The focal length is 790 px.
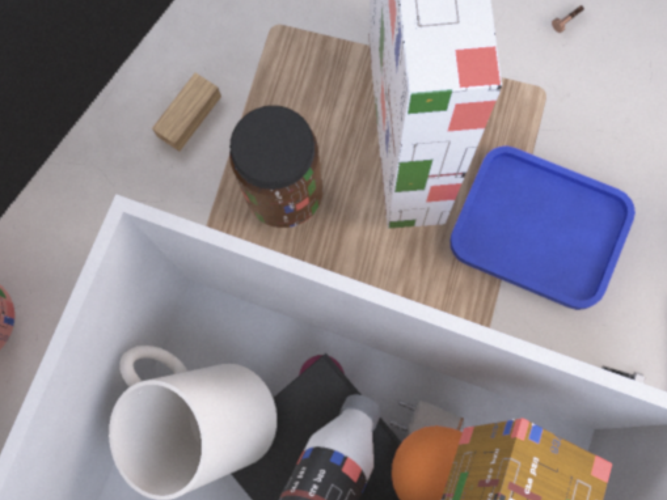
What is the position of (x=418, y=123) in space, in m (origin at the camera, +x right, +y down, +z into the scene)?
(0.053, -0.079, 0.498)

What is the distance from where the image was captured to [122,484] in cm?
67.8

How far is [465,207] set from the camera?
722mm

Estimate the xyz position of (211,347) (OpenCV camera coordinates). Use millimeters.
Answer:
(-110, 88, 706)

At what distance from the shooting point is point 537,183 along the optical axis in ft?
2.415

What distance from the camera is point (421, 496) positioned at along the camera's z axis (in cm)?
55.8

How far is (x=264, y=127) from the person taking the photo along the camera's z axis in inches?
24.76

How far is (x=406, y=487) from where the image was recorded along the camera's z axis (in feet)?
1.856

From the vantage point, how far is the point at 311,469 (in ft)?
1.807

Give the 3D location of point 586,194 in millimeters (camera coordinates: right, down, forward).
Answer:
(232, -51, 733)

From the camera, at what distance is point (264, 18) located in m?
0.788

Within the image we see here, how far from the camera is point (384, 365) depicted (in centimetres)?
69.9
